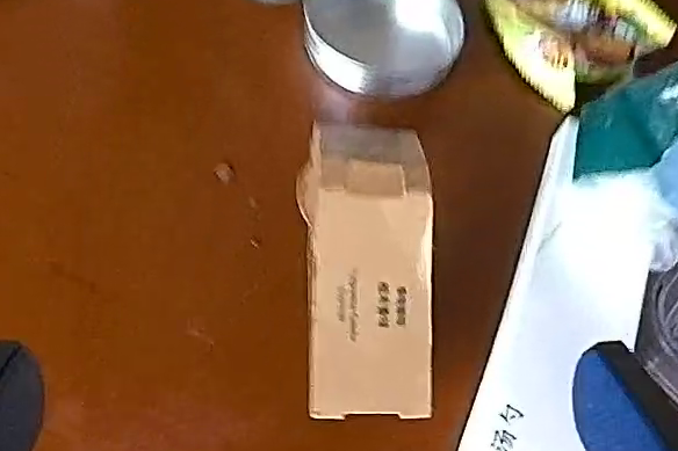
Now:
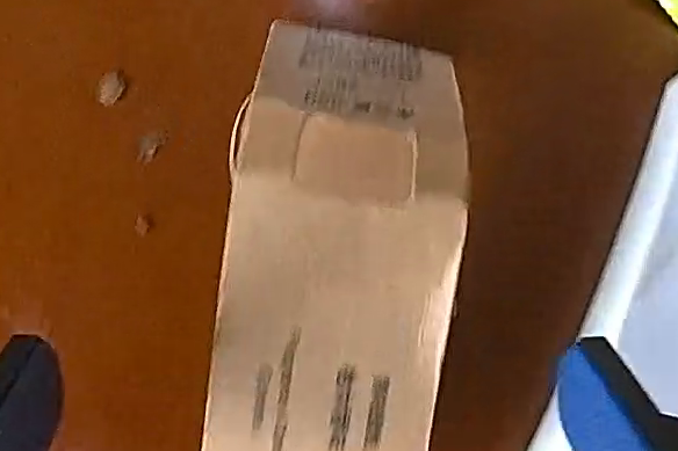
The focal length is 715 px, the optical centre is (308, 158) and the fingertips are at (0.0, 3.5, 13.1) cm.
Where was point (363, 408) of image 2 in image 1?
[395, 307]
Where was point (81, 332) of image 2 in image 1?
[223, 309]
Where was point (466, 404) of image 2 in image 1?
[452, 331]
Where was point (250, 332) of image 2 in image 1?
[332, 271]
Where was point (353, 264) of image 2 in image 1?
[380, 234]
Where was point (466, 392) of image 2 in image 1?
[451, 323]
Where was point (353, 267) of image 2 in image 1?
[380, 235]
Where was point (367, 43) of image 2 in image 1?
[369, 131]
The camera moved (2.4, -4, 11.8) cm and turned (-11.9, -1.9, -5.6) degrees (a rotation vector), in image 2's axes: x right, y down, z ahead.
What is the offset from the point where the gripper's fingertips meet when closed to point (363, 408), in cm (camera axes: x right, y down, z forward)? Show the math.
In image 1: (395, 307)
Lens distortion: small
Corrected for the turn = (395, 307) rotated by (11.9, 1.9, 5.6) degrees = (409, 166)
Disparity in y = 166 − 408 = -242 px
Pixels from centre = 166 − 158 = 8 px
Depth = (focal length × move down − pixels from centre × move ahead) ÷ disparity = (715 × (-4) − 8 × 11.8) ÷ (-242) = (-2860 − 94.4) ÷ (-242) = -2954.4 ÷ (-242) = 12.2 cm
Right of the camera ≈ 1.0 cm
Down from the camera ≈ 4.5 cm
Offset = (right, down, depth) − fingertips = (1.0, 4.5, 12.2) − (0.0, 3.5, 13.1) = (1.0, 1.0, -0.9) cm
Between the fingers? yes
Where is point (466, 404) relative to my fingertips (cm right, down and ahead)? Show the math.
In image 1: (452, 331)
Lens distortion: large, but it has little effect on this depth
Corrected for the turn = (452, 331) rotated by (11.9, 1.9, 5.6) degrees = (462, 194)
Disparity in y = 194 − 404 = -210 px
Pixels from centre = 194 − 158 = 36 px
Depth = (focal length × move down − pixels from centre × move ahead) ÷ disparity = (715 × (-4) − 36 × 11.8) ÷ (-210) = (-2860 − 424.8) ÷ (-210) = -3284.8 ÷ (-210) = 15.6 cm
Right of the camera ≈ 3.7 cm
Down from the camera ≈ 5.7 cm
Offset = (right, down, depth) − fingertips = (3.7, 5.7, 15.6) − (0.0, 3.5, 13.1) = (3.7, 2.2, 2.5) cm
Between the fingers? no
